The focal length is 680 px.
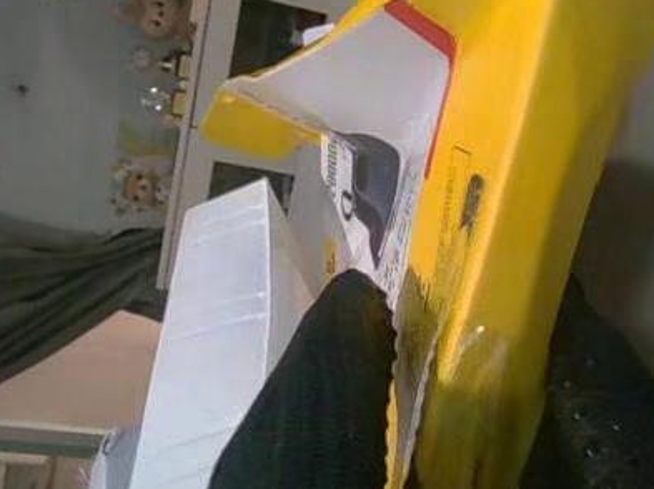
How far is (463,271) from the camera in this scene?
0.07 meters

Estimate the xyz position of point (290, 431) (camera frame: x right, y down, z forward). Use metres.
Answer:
(-0.003, 0.018, 0.066)

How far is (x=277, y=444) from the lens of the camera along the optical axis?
0.07 meters

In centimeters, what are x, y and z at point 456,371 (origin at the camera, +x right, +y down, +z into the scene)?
(1.3, 1.3, 6.9)

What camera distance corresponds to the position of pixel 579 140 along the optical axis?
6.6 cm

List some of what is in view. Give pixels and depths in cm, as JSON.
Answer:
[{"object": "yellow carton", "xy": [518, 148], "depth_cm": 6.6}]

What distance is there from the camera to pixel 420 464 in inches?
2.83

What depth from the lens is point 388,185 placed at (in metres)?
0.17

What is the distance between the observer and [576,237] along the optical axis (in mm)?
66

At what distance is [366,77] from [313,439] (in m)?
0.09

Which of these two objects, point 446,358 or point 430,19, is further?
point 430,19

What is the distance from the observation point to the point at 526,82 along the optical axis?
66 millimetres

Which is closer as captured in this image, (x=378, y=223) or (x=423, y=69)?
(x=423, y=69)

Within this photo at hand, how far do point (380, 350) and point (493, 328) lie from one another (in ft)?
0.05

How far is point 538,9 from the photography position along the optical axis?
0.219ft

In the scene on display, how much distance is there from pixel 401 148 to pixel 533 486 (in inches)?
3.94

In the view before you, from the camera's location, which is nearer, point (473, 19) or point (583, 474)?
point (583, 474)

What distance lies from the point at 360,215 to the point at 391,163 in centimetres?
3.5
